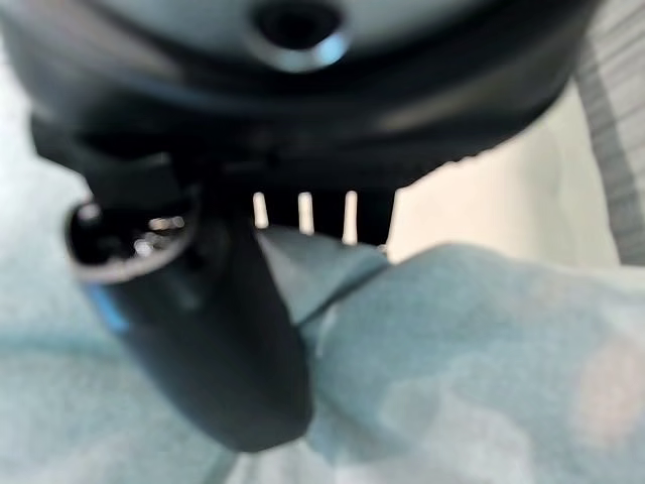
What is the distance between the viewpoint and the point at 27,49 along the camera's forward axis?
0.150 feet

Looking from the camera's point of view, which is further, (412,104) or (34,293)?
(34,293)

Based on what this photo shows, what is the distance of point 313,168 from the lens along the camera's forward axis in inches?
2.75

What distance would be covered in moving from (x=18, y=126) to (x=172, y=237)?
0.093m

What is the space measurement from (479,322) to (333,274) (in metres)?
0.050

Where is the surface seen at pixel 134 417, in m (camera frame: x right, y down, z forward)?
(-0.062, 0.055, 0.101)

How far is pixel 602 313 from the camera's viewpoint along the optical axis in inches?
3.62

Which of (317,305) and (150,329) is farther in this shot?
(317,305)

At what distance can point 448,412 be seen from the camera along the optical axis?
0.100 m

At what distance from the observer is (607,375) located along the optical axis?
0.303 feet

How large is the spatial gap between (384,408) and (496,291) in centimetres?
5.4

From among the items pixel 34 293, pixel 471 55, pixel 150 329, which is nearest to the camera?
pixel 471 55

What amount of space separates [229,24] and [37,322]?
10.5cm

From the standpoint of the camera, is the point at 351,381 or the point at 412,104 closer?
the point at 412,104

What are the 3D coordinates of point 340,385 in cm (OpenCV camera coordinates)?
(0.6, 4.6, 10.5)

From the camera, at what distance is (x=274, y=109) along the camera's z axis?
5.0 cm

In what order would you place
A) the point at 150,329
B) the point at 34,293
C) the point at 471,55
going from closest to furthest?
the point at 471,55, the point at 150,329, the point at 34,293

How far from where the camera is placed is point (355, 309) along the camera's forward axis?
0.105 meters

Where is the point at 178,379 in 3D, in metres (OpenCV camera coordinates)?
(-0.037, 0.033, 0.079)

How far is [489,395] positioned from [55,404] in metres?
0.140

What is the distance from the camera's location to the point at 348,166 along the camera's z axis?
2.72 inches

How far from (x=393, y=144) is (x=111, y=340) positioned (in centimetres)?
10.1

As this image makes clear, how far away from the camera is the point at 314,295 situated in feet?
0.330
